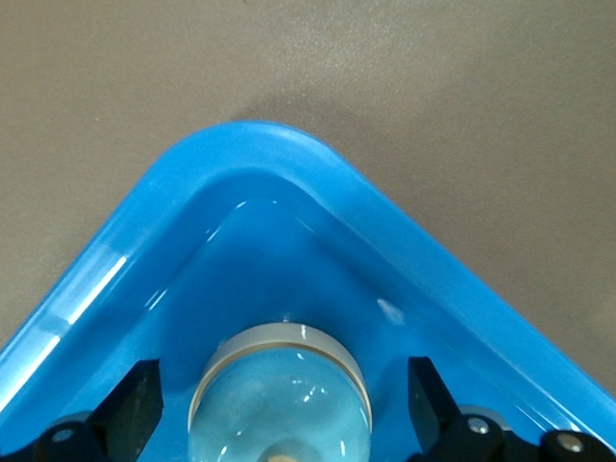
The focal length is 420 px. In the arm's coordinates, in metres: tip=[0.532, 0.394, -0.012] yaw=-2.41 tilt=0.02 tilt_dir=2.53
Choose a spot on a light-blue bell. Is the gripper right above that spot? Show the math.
Light-blue bell: at (278, 407)
Where the gripper would land: (284, 365)
Gap right in the picture ~ 0.000 m
Gap up in the picture ~ 0.008 m (measured in the arm's xy plane; from this camera angle, the point appears below the landing spot)
Picture right, in the arm's axes = (cos(yaw), sin(yaw)) = (cos(-2.41), sin(-2.41)) = (-0.744, -0.668)
Picture up, in the arm's axes = (-sin(yaw), cos(yaw)) = (0.668, -0.744)
Move = gap right * picture right + gap up * picture up = 0.000 * (-0.744, -0.668) + 0.008 * (0.668, -0.744) = (0.005, -0.006) m
Goal = tip + move = (0.532, 0.394) + (0.005, -0.006) = (0.537, 0.388) m
Length of the move = sqrt(0.005**2 + (-0.006)**2) = 0.008 m
Lined up (within 0.02 m)? 0.008 < 0.02, so yes
